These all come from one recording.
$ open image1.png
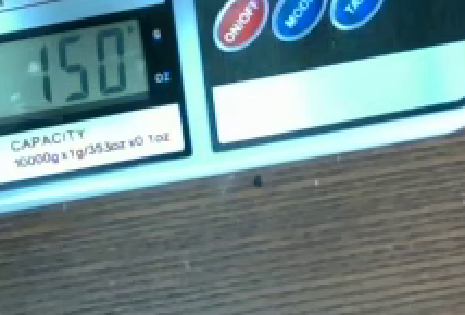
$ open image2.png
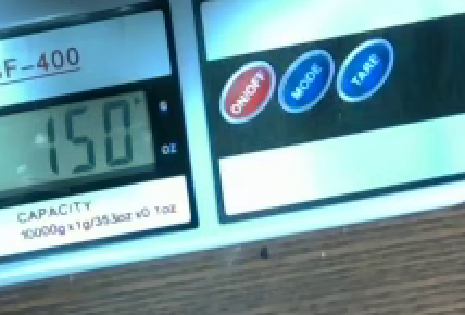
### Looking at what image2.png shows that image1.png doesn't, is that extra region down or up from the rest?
Up.

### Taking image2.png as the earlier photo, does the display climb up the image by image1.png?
Yes.

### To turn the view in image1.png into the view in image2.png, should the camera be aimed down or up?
Up.

